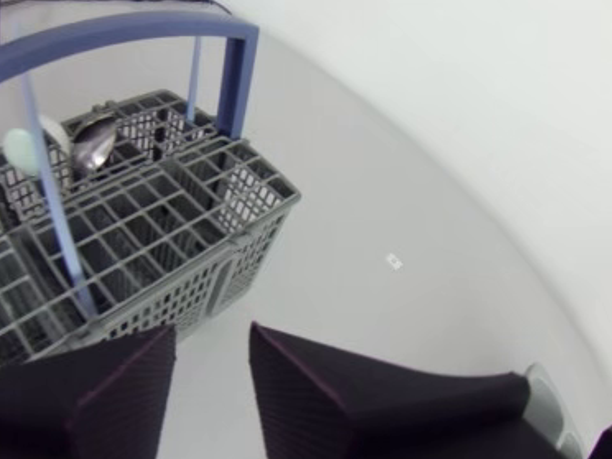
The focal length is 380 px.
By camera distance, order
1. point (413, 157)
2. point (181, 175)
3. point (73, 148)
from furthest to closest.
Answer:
point (413, 157) > point (181, 175) > point (73, 148)

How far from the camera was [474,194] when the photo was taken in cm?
59.7

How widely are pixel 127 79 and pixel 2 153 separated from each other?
1.160ft

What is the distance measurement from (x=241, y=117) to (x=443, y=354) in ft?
0.984

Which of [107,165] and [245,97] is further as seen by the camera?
[245,97]

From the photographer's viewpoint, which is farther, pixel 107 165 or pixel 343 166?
pixel 343 166

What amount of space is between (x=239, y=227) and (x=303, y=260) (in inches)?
6.63

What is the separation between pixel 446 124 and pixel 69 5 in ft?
2.752

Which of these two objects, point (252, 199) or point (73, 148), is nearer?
point (73, 148)

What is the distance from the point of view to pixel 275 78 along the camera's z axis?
61.4cm

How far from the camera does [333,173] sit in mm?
480

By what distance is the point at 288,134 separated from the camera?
0.506 meters

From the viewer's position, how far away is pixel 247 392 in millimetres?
263

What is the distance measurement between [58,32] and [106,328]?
12.7 centimetres

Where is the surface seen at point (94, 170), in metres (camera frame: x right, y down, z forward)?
(-0.116, -0.034, 0.182)

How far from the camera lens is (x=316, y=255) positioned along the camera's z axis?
37.8cm

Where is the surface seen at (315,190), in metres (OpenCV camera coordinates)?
(0.011, -0.047, 0.444)

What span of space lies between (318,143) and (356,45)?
274 millimetres

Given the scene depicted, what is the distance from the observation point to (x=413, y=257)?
0.434 meters

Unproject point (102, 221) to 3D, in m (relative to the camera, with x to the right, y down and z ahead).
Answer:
(-0.105, -0.005, 0.175)

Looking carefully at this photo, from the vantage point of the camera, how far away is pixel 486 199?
58.6 cm

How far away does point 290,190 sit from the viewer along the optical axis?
0.780 ft

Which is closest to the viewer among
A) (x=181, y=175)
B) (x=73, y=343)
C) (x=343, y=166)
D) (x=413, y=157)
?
(x=73, y=343)
